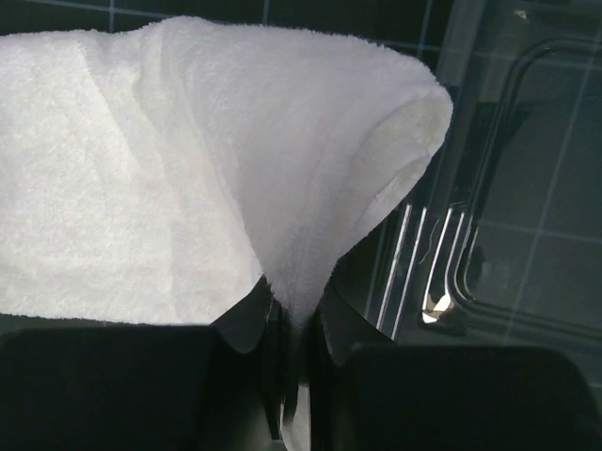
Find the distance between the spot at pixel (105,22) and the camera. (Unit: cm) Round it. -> 26 cm
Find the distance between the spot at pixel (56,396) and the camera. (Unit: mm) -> 31 mm
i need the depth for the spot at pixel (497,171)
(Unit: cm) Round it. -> 25 cm
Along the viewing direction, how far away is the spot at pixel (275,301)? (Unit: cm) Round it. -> 10 cm
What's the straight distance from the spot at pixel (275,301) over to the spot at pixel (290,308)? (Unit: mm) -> 8 mm
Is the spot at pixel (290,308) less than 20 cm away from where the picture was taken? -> Yep
